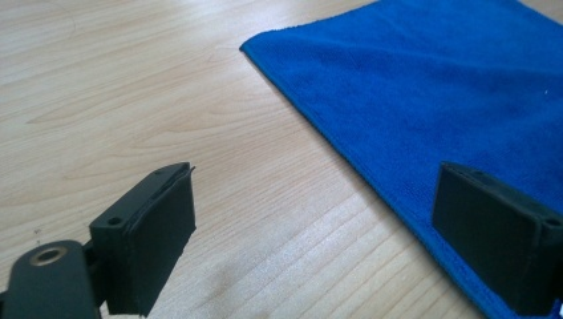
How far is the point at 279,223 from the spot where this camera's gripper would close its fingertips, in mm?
51

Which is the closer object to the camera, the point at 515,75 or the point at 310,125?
the point at 310,125

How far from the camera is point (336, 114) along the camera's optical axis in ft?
0.658

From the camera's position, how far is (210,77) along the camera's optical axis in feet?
0.716

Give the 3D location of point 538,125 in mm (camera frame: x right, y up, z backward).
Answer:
(184, 24, -206)

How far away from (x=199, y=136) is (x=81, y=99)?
9.1 cm

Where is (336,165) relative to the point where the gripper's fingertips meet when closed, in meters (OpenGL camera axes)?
(0.024, 0.004, -0.066)

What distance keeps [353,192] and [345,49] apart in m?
0.128

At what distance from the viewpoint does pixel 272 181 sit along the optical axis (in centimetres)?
17.0

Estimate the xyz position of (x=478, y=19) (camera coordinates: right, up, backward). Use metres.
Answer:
(0.196, 0.140, -0.285)

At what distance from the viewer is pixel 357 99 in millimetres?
210

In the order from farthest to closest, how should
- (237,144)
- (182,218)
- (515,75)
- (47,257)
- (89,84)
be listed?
1. (515,75)
2. (89,84)
3. (237,144)
4. (182,218)
5. (47,257)

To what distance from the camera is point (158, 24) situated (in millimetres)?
254

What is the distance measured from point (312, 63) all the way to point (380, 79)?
0.178 ft

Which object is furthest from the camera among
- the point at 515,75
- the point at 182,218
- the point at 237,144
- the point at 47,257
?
the point at 515,75

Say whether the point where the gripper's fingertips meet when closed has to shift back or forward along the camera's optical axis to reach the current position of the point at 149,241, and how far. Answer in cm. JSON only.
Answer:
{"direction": "back", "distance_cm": 4.3}

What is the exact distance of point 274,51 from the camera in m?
0.233

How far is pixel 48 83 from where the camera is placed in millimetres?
205

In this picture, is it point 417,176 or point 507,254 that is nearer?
point 507,254

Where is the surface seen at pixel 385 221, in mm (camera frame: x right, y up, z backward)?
(58, -34, -160)

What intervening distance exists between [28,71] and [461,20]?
1.233ft

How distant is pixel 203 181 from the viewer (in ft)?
0.548

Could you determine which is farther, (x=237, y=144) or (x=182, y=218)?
(x=237, y=144)

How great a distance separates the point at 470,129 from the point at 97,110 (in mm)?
255

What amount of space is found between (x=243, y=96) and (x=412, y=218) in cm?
13.6

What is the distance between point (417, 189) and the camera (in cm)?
17.0

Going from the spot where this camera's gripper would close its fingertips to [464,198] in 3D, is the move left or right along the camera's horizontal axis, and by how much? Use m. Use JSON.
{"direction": "right", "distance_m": 0.042}
